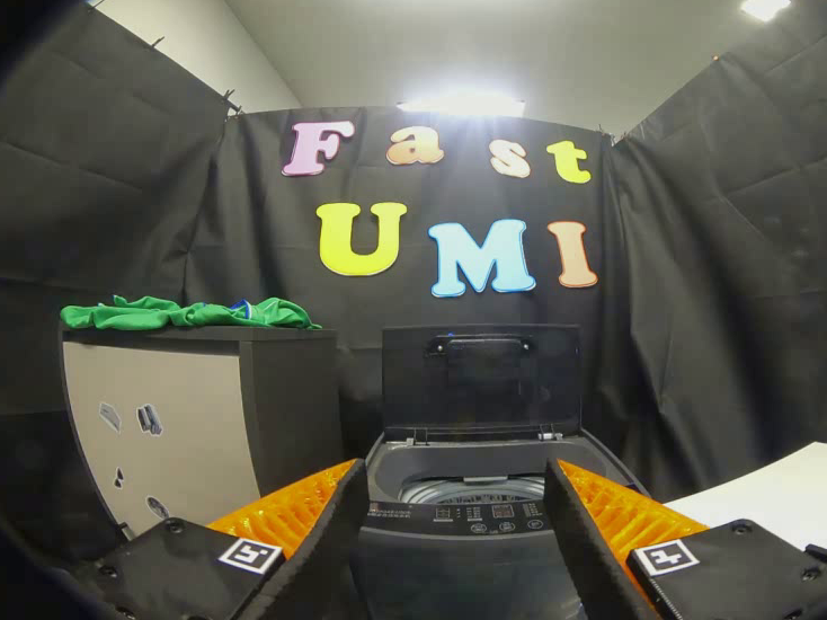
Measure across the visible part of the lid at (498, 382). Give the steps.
Real size ≈ 34.9 cm
Endpoints: (383, 382), (580, 382)
Apparent size = 580 - 383 = 197 px
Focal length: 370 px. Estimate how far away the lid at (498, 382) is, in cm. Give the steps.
Distance = focal length × real size / apparent size = 370 × 34.9 / 197 = 65.5 cm
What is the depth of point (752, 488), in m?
0.43
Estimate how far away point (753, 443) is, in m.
0.74
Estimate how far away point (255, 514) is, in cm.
8.5
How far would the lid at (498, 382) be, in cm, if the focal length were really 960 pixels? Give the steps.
Distance = focal length × real size / apparent size = 960 × 34.9 / 197 = 170.1 cm
